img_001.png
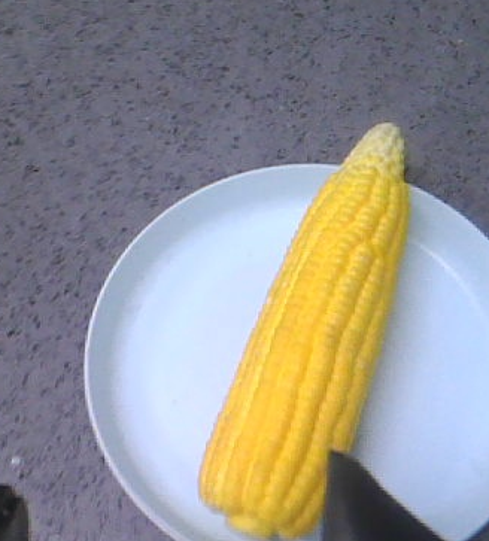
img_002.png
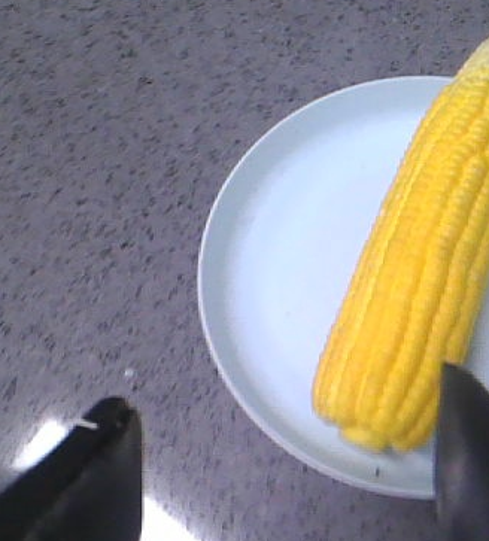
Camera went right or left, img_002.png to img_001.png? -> right
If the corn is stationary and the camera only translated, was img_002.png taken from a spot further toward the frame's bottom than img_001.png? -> yes
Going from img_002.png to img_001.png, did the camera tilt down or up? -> up
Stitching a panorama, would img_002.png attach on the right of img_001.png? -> no
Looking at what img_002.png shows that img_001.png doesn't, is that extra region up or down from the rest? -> down
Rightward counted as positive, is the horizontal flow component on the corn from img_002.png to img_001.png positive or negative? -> negative
